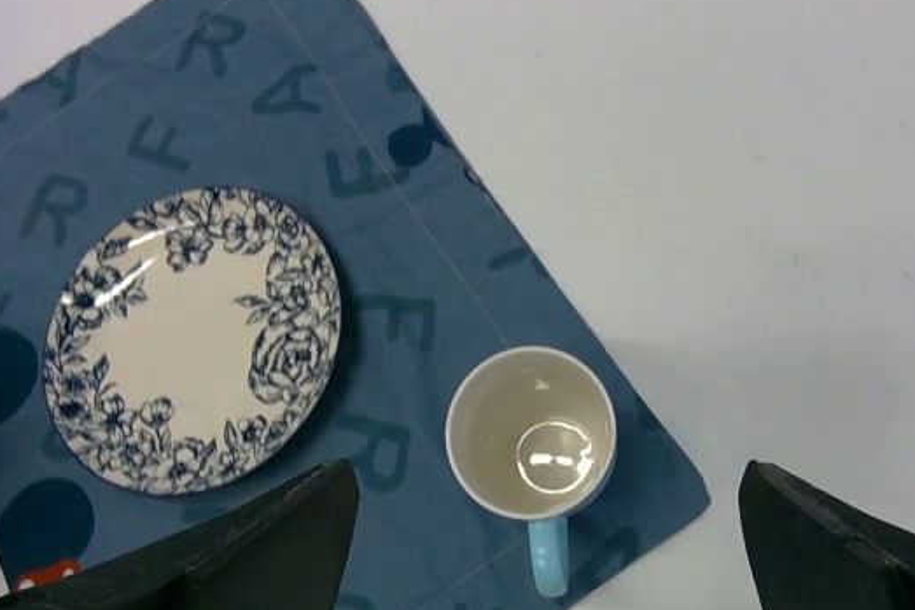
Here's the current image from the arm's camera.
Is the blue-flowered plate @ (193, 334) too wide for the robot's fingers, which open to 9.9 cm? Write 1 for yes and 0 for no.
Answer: 1
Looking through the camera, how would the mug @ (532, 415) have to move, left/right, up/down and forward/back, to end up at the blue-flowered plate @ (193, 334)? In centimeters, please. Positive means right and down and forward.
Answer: [-23.4, -5.2, 6.1]
